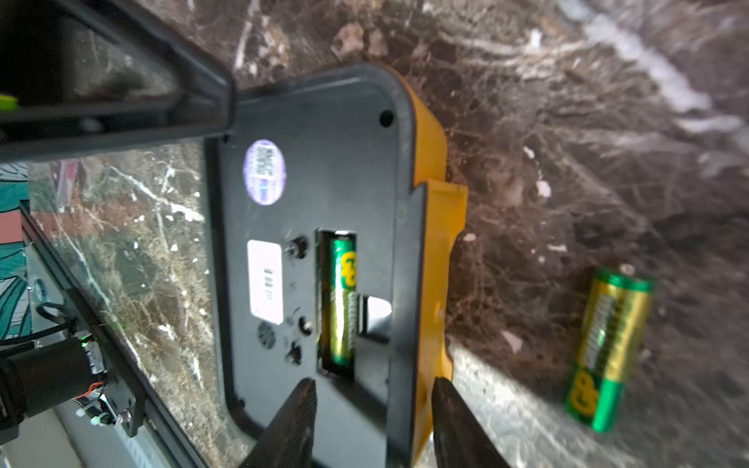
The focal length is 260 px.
The longest measurement of the spare battery is around 0.046 m.
The distance between the lens and the spare battery is 0.079 m.
